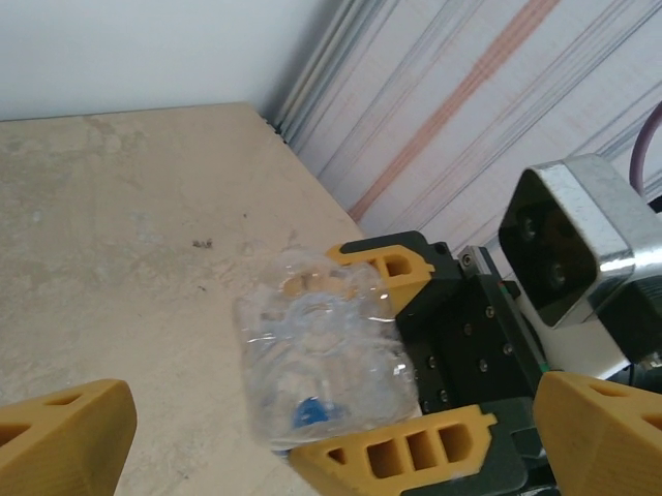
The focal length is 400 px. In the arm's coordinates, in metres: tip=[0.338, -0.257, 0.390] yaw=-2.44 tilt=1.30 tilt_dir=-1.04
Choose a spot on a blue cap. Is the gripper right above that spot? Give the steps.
Blue cap: pixel (305, 412)
Going straight down, the gripper lands at: (286, 425)
Error right in the image: about 0.006 m
Error up in the image: about 0.004 m
Image right, in the arm's axes = (cos(yaw), sin(yaw)) = (cos(-2.44), sin(-2.44)) = (-0.764, -0.645)
Image up, in the arm's axes = (-sin(yaw), cos(yaw)) = (0.645, -0.764)
Move = error right * image right + error up * image up = 0.006 * (-0.764, -0.645) + 0.004 * (0.645, -0.764) = (-0.002, -0.007) m
Goal = tip + move = (0.338, -0.257) + (-0.002, -0.007) = (0.336, -0.264) m
Length of the move = sqrt((-0.002)^2 + (-0.007)^2) = 0.007 m
Lined up (within 0.02 m)? 0.007 < 0.02, so yes
